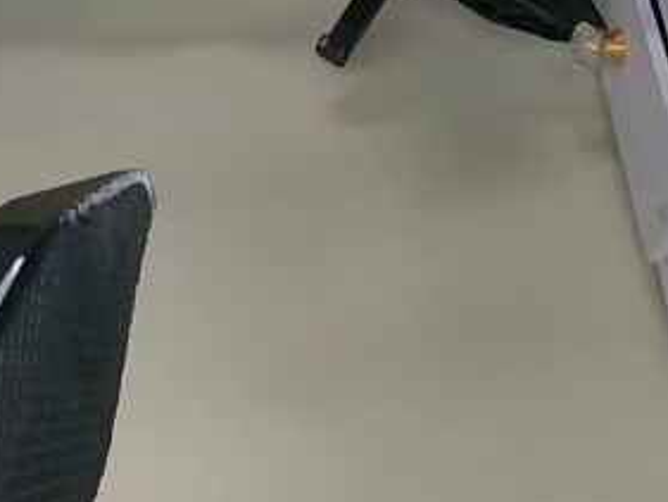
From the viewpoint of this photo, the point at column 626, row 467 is 28 cm away.
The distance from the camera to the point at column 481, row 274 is 31 cm.
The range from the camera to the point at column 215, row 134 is 33 cm.
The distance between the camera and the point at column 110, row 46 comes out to 34 cm.
